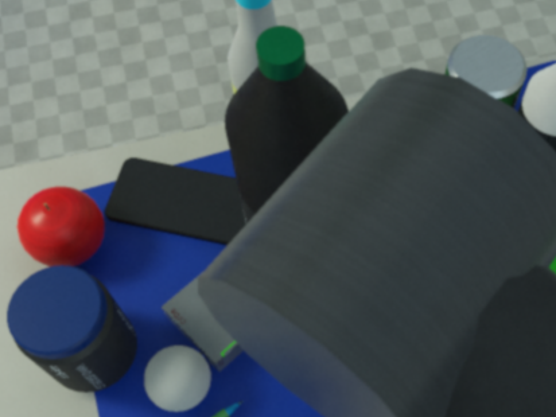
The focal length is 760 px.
What's the camera's distance to the phone at (177, 201)? 77.6 centimetres.
depth from camera for the jar at (72, 328) 60.9 centimetres.
Pixel (237, 404) is how far from the camera? 67.7 centimetres.
camera to pixel (182, 295) distance pls 70.8 centimetres.
Pixel (218, 176) further away than pixel (540, 213)? (Y/N) Y.
Which one's nearer, pixel (171, 106) or pixel (160, 250)? Pixel (160, 250).
How far away does pixel (272, 393) sit from the point where this was shot? 68.5 centimetres.
Checking: how far is the jar at (72, 328) from the phone at (177, 201)? 20.5 centimetres.
